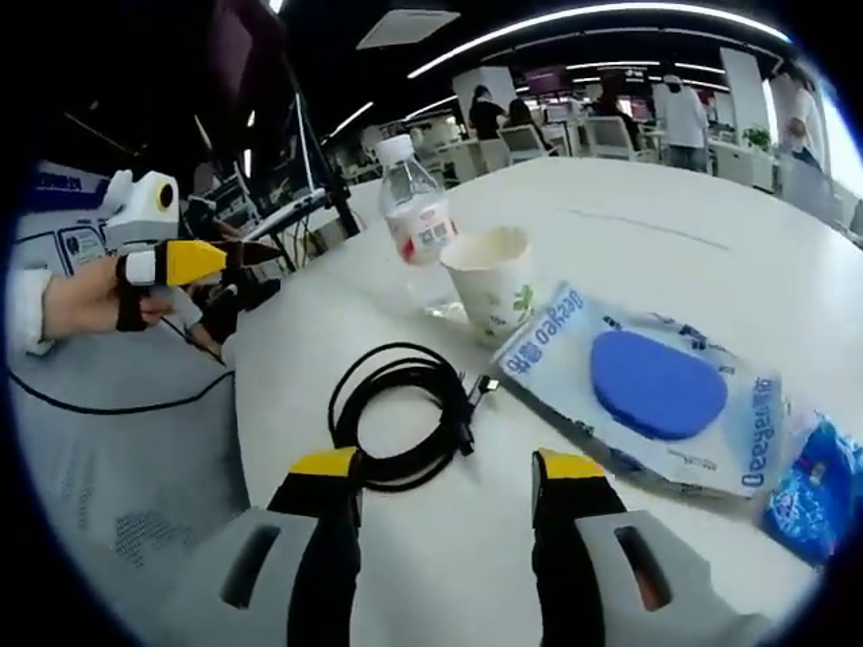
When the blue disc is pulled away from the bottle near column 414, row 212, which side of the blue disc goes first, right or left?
right
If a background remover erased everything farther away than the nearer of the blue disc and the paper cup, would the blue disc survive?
yes
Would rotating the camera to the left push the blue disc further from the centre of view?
yes
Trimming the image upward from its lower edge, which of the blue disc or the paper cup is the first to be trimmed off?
the blue disc
